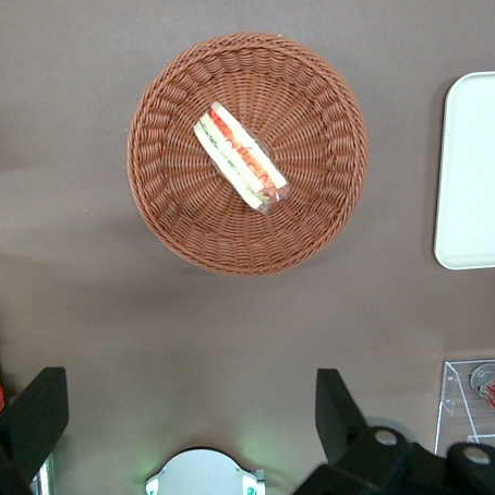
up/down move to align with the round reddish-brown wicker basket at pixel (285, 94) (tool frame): up by 17.0 centimetres
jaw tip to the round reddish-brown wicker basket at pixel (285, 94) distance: 44.4 centimetres
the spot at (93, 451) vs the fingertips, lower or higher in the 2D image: lower
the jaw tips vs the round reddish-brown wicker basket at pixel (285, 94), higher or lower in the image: lower
